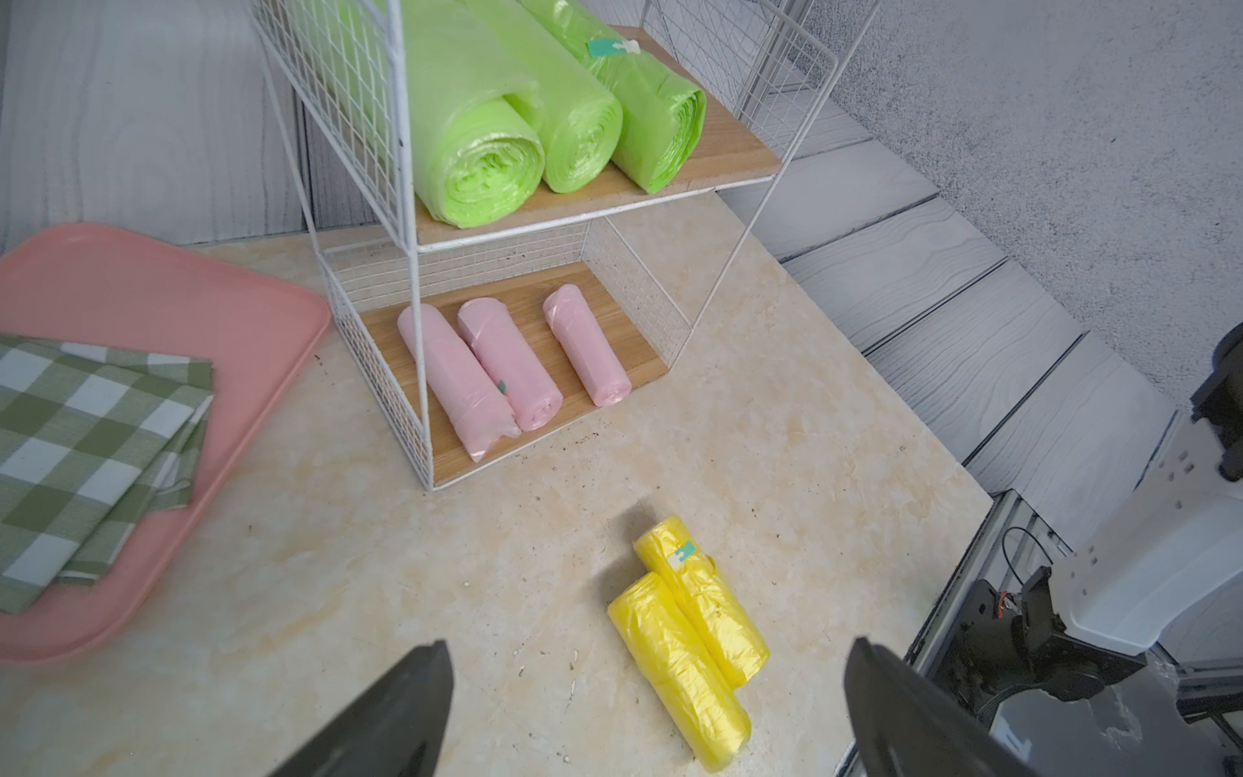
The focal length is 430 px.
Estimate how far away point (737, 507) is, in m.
0.48
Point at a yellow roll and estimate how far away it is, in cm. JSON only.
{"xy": [675, 662], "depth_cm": 33.0}
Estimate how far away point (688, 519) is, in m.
0.45
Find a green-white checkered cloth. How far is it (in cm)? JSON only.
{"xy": [144, 397], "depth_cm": 32.1}
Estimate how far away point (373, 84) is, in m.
0.17
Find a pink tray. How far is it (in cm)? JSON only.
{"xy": [235, 325], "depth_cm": 38.0}
